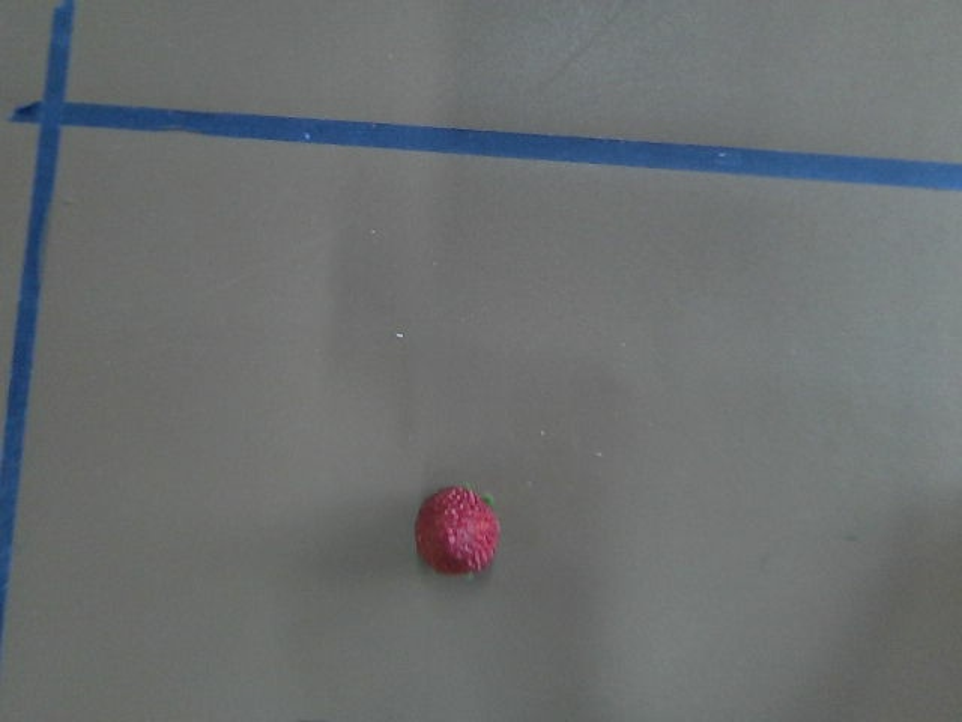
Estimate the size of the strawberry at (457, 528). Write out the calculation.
Physical size ≈ 3.1 cm
Opposite edges: (457, 488), (457, 573)
Size in pixels = 573 − 488 = 85 px
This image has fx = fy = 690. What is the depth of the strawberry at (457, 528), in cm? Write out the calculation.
Depth = focal length × physical size / size in pixels = 690 × 3.1 / 85 = 25.2 cm
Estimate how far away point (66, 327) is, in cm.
29.1
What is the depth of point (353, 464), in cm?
27.9
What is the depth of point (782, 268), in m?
0.265
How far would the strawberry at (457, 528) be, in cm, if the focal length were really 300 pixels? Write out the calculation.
Depth = focal length × physical size / size in pixels = 300 × 3.1 / 85 = 10.9 cm
